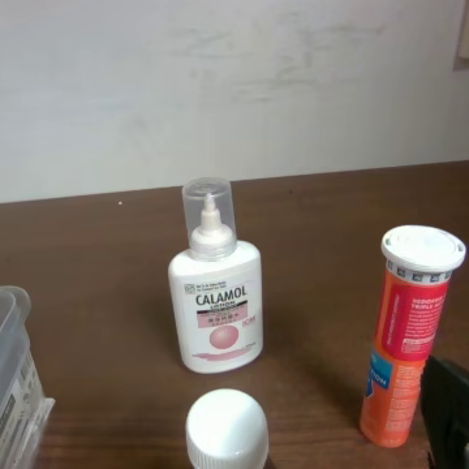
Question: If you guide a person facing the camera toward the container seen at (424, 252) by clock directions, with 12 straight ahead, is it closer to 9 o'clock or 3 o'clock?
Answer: 9 o'clock

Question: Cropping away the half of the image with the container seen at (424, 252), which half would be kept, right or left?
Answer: Left

